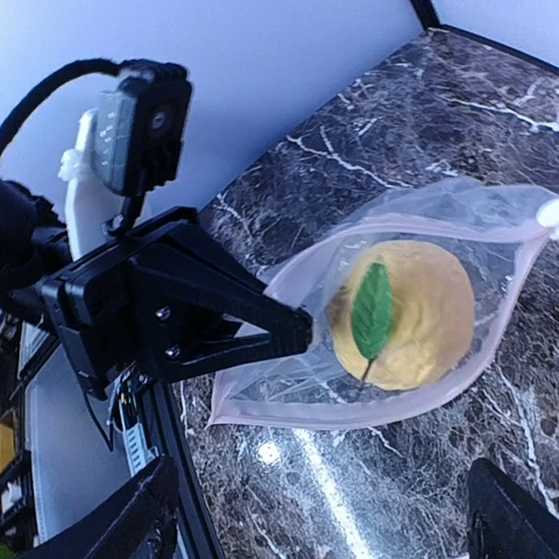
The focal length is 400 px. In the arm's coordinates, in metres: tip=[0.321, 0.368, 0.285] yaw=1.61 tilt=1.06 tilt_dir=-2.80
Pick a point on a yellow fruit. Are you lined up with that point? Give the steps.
Yellow fruit: pixel (429, 342)
Spot straight below the gripper: (471, 481)
Gap right in the picture ~ 0.015 m (as if seen from straight overhead; perspective puts the point's pixel left of the landing spot)
Gap up in the picture ~ 0.060 m
Picture right, in the arm's axes = (cos(yaw), sin(yaw)) = (cos(1.61), sin(1.61)) = (-0.039, 0.999)
Picture up, in the arm's axes = (-sin(yaw), cos(yaw)) = (-0.999, -0.039)
Move = gap right * picture right + gap up * picture up = 0.015 * (-0.039, 0.999) + 0.060 * (-0.999, -0.039) = (-0.061, 0.013) m
New position = tip + move = (0.321, 0.368) + (-0.061, 0.013) = (0.260, 0.381) m
Length of the move = sqrt((-0.061)**2 + 0.013**2) = 0.062 m
Lined up (within 0.02 m)? 0.062 >= 0.02, so no
